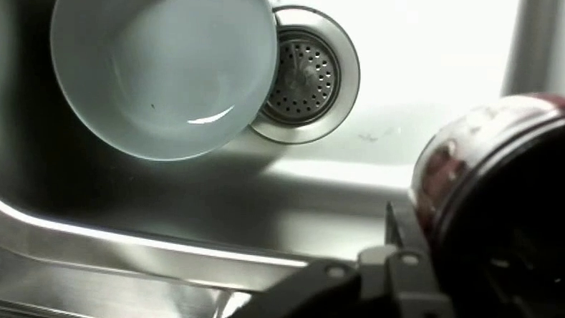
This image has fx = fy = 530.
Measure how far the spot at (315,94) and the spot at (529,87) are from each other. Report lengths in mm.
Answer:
around 176 mm
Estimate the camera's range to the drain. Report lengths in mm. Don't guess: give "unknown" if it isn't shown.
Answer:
around 467 mm
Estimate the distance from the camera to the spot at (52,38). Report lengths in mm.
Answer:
around 428 mm
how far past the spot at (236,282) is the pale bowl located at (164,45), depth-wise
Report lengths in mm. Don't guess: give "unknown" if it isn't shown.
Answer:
around 148 mm
